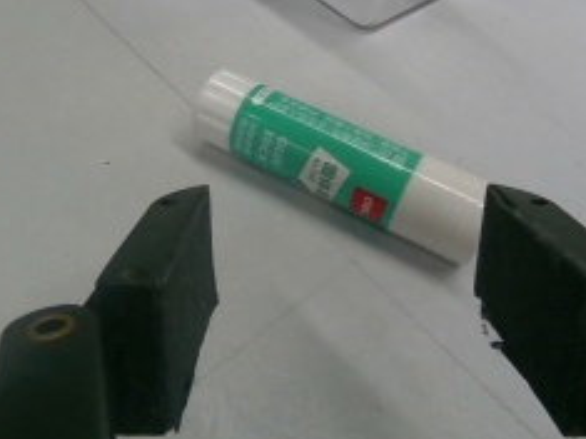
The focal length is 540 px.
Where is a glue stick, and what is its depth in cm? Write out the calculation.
Position in the image: (390, 183)
Endpoints: (325, 198), (358, 128)
Apparent size = √((358 - 325)² + (198 - 128)²) = 77 px
Physical size ≈ 2.3 cm
Depth = focal length × physical size / apparent size = 540 × 2.3 / 77 = 16.1 cm
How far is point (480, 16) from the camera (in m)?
0.254
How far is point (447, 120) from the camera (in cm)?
20.8
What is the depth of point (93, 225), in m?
0.165
